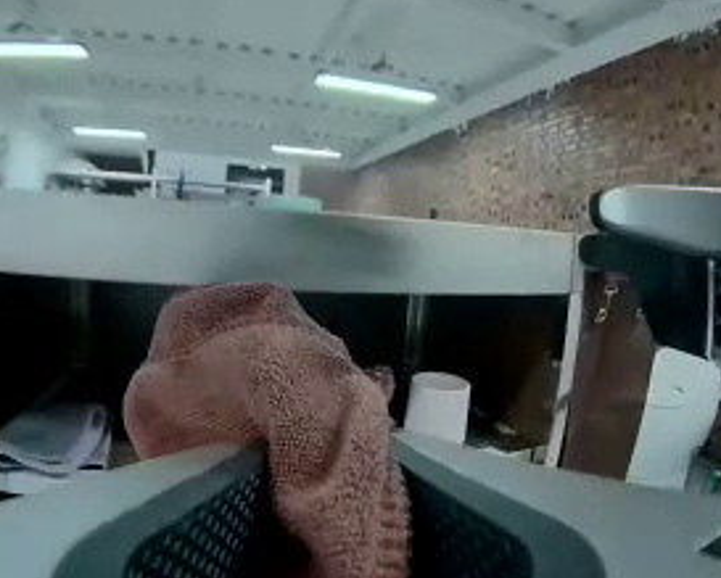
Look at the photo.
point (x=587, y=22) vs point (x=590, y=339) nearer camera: point (x=590, y=339)
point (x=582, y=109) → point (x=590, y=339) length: 316 cm
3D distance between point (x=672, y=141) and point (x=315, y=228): 294 cm
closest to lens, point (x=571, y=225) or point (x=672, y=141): point (x=672, y=141)
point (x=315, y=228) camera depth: 38 cm
